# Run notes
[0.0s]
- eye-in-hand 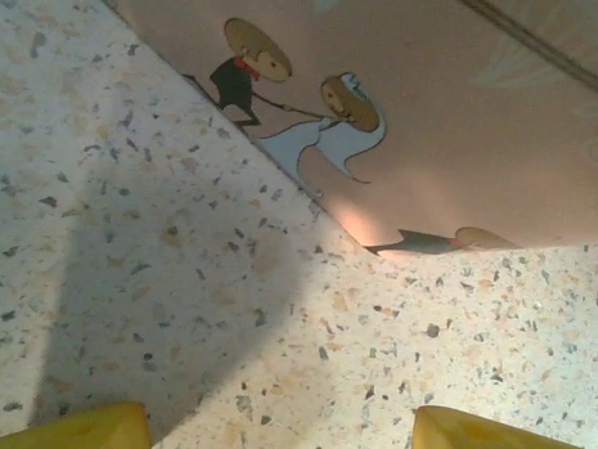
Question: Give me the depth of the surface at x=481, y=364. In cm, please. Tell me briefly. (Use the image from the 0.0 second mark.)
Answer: 13.0 cm.

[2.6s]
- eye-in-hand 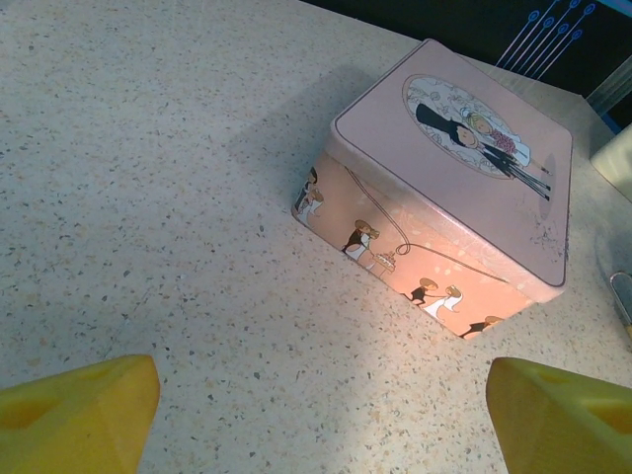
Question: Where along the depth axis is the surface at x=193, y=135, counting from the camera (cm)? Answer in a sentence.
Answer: The depth is 31.0 cm.

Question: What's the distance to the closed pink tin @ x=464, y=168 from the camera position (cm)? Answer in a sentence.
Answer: It's 26.6 cm away.

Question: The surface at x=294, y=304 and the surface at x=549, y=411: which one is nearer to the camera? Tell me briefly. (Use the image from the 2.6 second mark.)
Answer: Should be the surface at x=549, y=411.

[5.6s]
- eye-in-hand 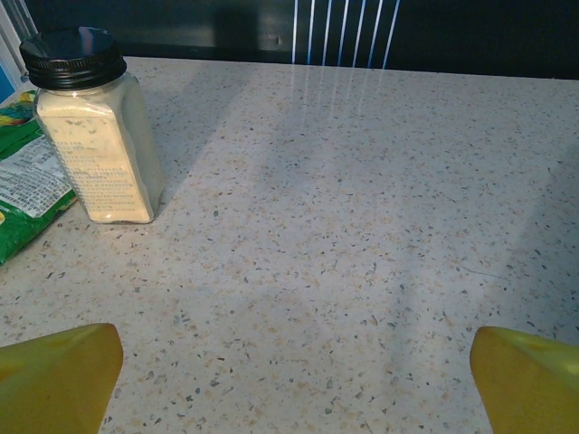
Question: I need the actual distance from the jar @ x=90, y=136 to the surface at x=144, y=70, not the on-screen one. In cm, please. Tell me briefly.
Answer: ~24.9 cm

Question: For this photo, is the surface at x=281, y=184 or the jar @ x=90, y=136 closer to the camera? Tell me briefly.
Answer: The jar @ x=90, y=136.

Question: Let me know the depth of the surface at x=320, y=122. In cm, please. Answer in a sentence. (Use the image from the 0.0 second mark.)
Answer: The depth is 8.6 cm.

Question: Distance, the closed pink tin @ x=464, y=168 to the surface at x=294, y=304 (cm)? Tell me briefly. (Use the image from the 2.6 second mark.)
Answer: approx 15.0 cm

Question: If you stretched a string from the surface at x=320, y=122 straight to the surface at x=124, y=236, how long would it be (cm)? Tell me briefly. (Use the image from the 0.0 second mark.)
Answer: Estimated: 4.3 cm.

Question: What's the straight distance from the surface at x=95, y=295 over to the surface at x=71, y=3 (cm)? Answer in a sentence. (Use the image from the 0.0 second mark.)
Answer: I'd say 5.6 cm.

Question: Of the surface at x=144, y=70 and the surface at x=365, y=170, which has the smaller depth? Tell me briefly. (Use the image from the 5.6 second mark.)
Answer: Closer: the surface at x=365, y=170

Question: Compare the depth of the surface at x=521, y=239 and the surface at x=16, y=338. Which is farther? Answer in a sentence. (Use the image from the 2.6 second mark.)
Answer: The surface at x=521, y=239 is the more distant one.

